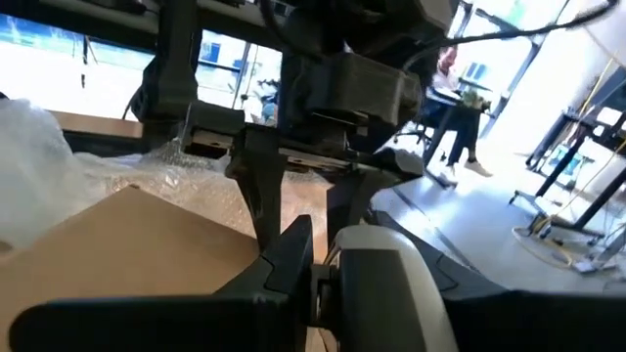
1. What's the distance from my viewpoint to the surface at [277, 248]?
The surface at [277, 248] has a depth from the camera of 78 mm.
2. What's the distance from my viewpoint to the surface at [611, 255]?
The surface at [611, 255] has a depth from the camera of 2597 mm.
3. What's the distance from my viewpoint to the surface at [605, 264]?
The surface at [605, 264] has a depth from the camera of 2567 mm.
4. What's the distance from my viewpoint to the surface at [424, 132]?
The surface at [424, 132] has a depth from the camera of 3345 mm.
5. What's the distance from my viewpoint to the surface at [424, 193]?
The surface at [424, 193] has a depth from the camera of 2877 mm.
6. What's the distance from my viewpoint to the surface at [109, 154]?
The surface at [109, 154] has a depth from the camera of 506 mm.
